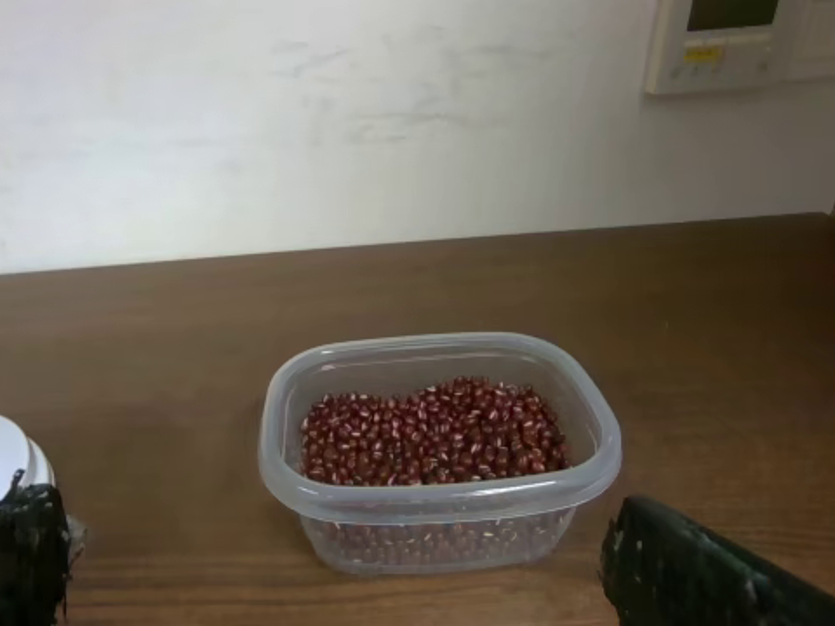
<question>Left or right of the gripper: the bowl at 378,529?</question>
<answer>I'd say right.</answer>
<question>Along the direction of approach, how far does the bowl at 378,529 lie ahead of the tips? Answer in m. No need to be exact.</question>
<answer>Estimated 0.11 m.</answer>
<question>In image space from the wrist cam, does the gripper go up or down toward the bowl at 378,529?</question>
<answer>Looks like down.</answer>
